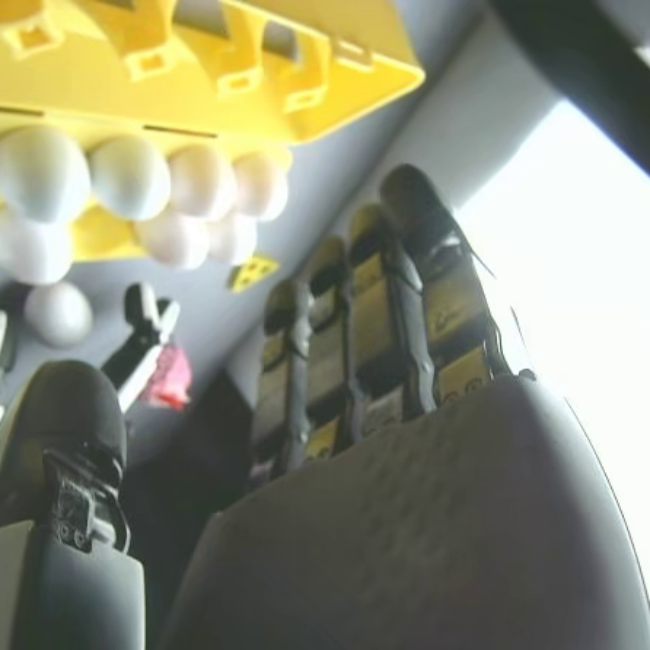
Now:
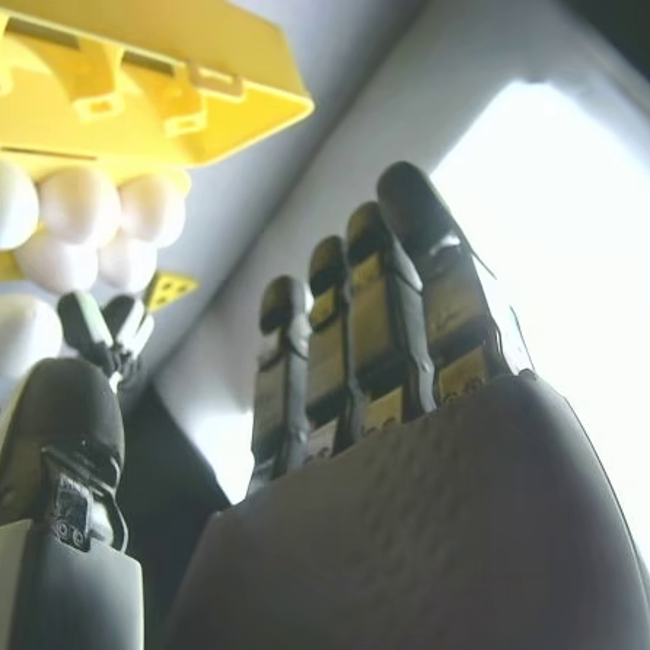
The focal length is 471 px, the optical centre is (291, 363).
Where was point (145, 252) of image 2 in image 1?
[248, 228]
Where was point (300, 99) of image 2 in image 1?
[414, 70]
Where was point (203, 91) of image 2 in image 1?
[342, 61]
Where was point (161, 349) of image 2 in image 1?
[240, 327]
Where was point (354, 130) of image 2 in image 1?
[440, 106]
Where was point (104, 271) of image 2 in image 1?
[212, 246]
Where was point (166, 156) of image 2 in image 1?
[276, 134]
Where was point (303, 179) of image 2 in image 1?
[386, 158]
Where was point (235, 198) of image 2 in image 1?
[321, 178]
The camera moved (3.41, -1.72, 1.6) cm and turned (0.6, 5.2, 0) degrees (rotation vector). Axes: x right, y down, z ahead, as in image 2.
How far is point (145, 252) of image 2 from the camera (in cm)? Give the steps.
Same point in image 1: (248, 228)
Lens distortion: small
With the camera's turn undone = (248, 228) rotated by (-0.6, -5.2, 0) degrees = (205, 232)
Shift in x = 205 - 145 = 60 px
Pixels from centre = 205 - 291 = -86 px
Depth = (focal length · move right - pixels from centre · move ahead) / shift = (471 · 3.41 - (-86) · 1.6) / 60 = (1606.11 - (-137.6)) / 60 = 1743.71 / 60 = 29.1 cm
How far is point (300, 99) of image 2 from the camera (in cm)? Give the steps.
Same point in image 1: (414, 70)
Lens distortion: small
With the camera's turn undone = (414, 70) rotated by (-0.6, -5.2, 0) degrees = (369, 82)
Shift in x = 369 - 300 = 69 px
Pixels from centre = 369 - 291 = 78 px
Depth = (focal length · move right - pixels from centre · move ahead) / shift = (471 · 3.41 - 78 · 1.6) / 69 = (1606.11 - 124.8) / 69 = 1481.31 / 69 = 21.5 cm
